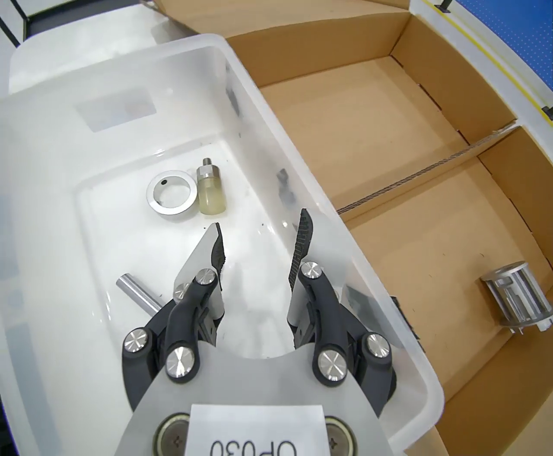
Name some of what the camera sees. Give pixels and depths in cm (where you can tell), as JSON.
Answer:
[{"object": "rod", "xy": [138, 292], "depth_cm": 17.9}, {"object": "ring", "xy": [170, 197]}, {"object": "clear tray", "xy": [39, 258]}, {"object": "plug", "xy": [211, 192], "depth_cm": 20.2}]

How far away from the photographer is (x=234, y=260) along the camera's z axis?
0.203 m

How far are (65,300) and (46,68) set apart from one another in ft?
1.010

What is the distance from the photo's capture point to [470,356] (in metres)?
0.197

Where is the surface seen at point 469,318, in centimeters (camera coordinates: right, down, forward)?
(22.4, 10.3, 20.9)

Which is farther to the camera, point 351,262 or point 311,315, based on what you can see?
point 351,262

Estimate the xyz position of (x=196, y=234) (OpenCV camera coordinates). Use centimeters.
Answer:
(-6.7, 1.1, 20.8)

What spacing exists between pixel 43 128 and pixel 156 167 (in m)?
0.091

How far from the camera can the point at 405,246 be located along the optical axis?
0.748ft

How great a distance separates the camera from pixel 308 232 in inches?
4.24

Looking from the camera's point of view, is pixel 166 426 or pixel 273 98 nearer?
pixel 166 426

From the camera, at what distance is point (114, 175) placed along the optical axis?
22.0 cm

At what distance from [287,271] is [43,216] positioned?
0.239 meters

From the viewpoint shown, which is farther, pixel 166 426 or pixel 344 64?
pixel 344 64

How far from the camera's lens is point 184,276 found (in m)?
0.092

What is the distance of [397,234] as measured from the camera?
23.2 centimetres

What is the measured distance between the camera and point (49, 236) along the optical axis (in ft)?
0.638

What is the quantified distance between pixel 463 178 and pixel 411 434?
30.8 cm
